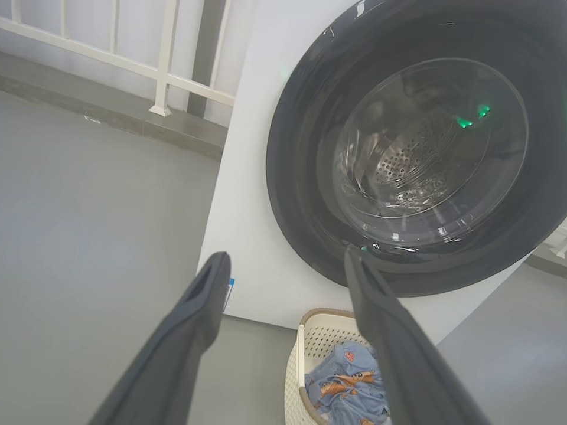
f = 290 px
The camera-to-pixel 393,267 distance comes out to 0.503 m.
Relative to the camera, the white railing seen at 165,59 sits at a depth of 1.016 m.
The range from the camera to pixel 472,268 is 0.488 m.
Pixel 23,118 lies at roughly 1.000 m from the camera.
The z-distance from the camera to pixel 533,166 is 0.403 m.
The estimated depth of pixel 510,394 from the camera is 0.710 m.
